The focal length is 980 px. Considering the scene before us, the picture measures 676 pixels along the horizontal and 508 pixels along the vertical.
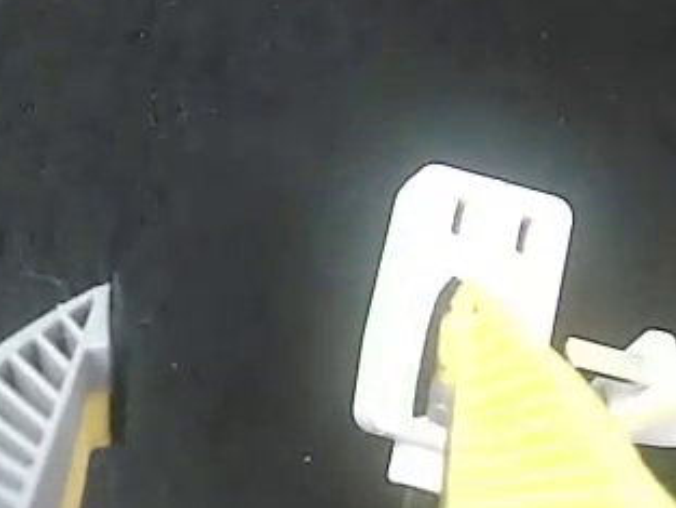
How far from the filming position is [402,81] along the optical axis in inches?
8.01

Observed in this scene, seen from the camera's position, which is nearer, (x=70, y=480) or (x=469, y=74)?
(x=70, y=480)

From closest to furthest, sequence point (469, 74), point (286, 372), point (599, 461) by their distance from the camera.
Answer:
1. point (599, 461)
2. point (286, 372)
3. point (469, 74)

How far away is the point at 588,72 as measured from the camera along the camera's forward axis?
21.1 centimetres

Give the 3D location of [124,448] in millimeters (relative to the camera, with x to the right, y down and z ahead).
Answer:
(-39, 35, 177)

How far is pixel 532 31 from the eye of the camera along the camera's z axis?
21.1 centimetres

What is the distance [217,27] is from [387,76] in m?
0.04

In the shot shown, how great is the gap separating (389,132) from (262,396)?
0.06 meters

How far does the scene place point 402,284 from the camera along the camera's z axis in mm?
175

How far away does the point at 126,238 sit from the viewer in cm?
18.6

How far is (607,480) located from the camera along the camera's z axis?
0.307 feet

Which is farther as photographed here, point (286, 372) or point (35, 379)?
point (286, 372)

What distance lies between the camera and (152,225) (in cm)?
18.7

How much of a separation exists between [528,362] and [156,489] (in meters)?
0.09

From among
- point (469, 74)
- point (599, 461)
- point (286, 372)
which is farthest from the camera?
point (469, 74)

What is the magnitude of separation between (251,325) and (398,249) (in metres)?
0.03

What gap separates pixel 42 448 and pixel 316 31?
128 mm

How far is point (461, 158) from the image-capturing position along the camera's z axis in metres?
0.20

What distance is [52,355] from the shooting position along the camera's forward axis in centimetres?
10.9

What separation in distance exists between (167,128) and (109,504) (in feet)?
0.23

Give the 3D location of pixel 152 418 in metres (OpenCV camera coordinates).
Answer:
(-0.034, 0.030, 0.179)

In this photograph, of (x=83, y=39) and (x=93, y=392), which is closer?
(x=93, y=392)

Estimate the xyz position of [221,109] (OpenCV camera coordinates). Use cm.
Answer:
(-2.3, -2.9, 19.5)
